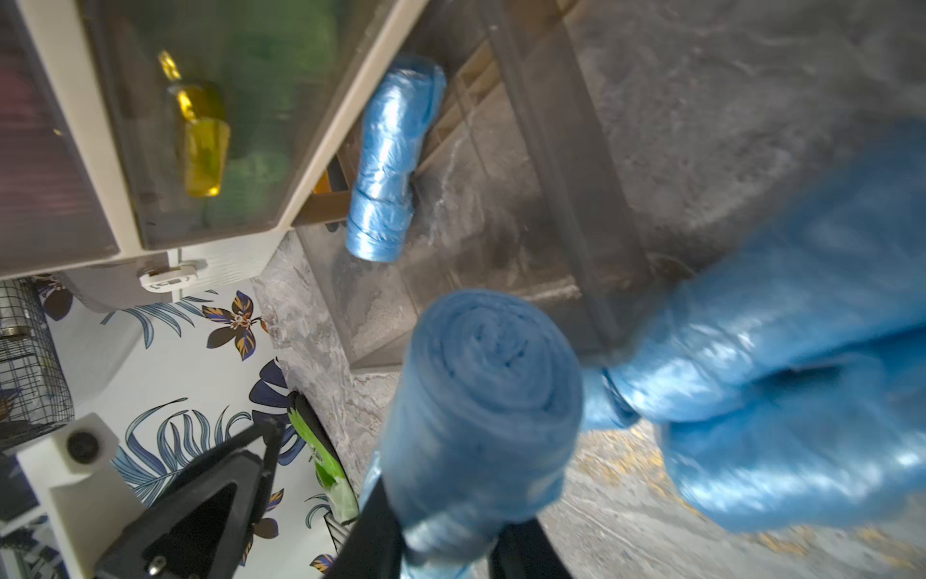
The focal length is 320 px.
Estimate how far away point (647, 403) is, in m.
0.123
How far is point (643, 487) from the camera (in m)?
0.169
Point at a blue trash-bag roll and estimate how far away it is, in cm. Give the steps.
Location: (403, 107)
Edge pixels: (361, 150), (417, 164)
Span in the image = sqrt((417 - 361)^2 + (164 - 150)^2) = 58 px
Actual span ≈ 3.3 cm
Depth = focal length * actual span / span in the image = 320 * 3.3 / 58 = 18.2 cm
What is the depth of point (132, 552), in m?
0.184
